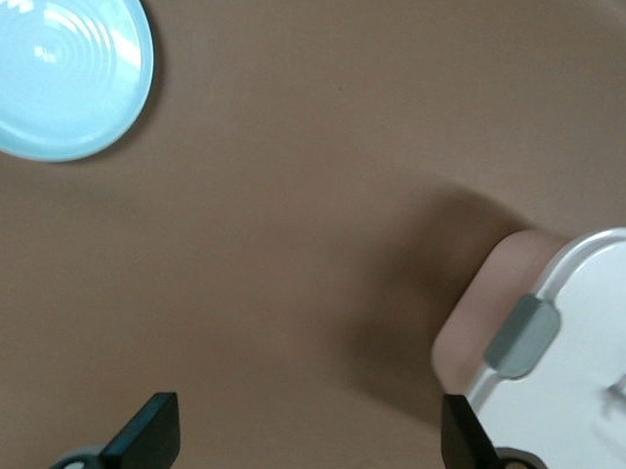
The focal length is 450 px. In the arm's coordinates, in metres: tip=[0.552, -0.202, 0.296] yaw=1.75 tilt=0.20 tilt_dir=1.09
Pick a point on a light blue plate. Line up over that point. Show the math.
Light blue plate: at (59, 40)
Where the gripper would land: (281, 252)
Offset right in the image ≈ -0.180 m
Offset up in the image ≈ 0.197 m
Image right, in the arm's axes = (cos(yaw), sin(yaw)) = (cos(1.75), sin(1.75)) = (-0.178, 0.984)
Image up, in the arm's axes = (-sin(yaw), cos(yaw)) = (-0.984, -0.178)
Move = offset right * image right + offset up * image up = -0.180 * (-0.178, 0.984) + 0.197 * (-0.984, -0.178) = (-0.162, -0.212) m
New position = tip + move = (0.552, -0.202) + (-0.162, -0.212) = (0.390, -0.414) m
Distance to move = sqrt((-0.162)^2 + (-0.212)^2) = 0.267 m
Lined up already (within 0.02 m)? 0.267 >= 0.02, so no
